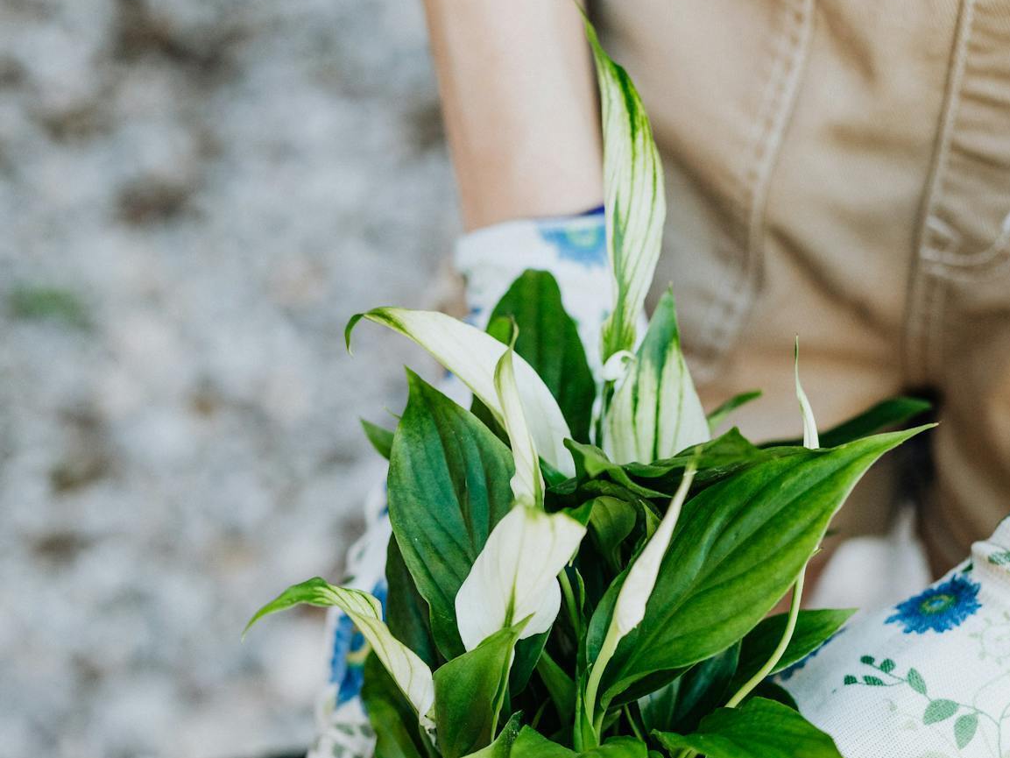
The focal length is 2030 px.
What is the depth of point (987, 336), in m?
0.69
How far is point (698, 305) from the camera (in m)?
0.72
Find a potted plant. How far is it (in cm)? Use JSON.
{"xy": [581, 668], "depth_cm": 52.9}
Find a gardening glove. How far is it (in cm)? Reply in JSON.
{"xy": [363, 558], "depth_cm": 64.0}
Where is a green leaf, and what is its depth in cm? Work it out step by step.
Position in the image: (629, 195)
Edges: (585, 20), (632, 346)
Apparent size = √((632 − 585)² + (346 − 20)²) = 329 px
Actual size ≈ 8.7 cm
Distance from the camera = focal length × actual size / apparent size = 2030 × 8.7 / 329 = 53.7 cm
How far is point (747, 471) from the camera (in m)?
0.51
